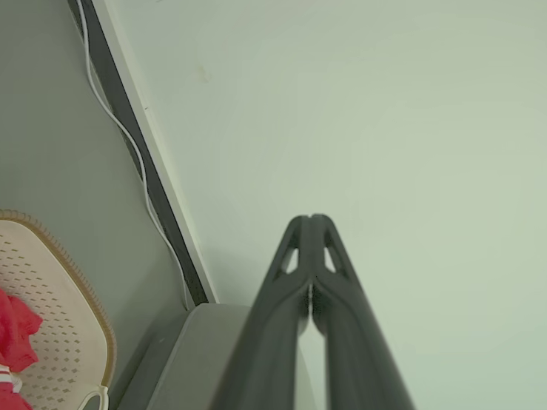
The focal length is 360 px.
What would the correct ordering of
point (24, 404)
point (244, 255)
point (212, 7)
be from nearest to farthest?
point (24, 404), point (212, 7), point (244, 255)

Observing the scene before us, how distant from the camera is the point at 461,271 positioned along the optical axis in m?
0.690

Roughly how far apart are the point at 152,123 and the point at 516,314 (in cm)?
80.1

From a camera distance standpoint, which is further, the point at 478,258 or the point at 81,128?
the point at 478,258

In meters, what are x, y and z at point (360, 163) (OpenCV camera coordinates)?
(0.144, -0.069, 0.607)

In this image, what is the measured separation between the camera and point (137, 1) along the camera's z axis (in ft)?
1.735

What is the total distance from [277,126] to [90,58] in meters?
0.306

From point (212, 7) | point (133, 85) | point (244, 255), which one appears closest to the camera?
point (212, 7)

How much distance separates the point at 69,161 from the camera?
0.546m

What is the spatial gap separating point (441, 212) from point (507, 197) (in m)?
0.105

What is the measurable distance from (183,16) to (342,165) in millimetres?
327

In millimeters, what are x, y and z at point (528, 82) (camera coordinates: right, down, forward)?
(346, -168, 475)

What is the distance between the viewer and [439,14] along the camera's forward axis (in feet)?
1.492

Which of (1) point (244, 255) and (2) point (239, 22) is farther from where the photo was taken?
(1) point (244, 255)

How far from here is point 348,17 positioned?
1.584 ft

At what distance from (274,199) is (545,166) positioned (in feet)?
1.461

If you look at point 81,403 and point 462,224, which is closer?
point 81,403

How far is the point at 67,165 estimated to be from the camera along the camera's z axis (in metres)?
0.544

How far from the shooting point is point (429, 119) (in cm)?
53.7

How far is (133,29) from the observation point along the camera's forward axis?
0.554 m

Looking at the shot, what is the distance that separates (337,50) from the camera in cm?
51.1

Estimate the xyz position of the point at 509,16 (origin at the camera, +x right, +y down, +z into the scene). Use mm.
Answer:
(296, -237, 437)

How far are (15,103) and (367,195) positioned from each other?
1.724 ft
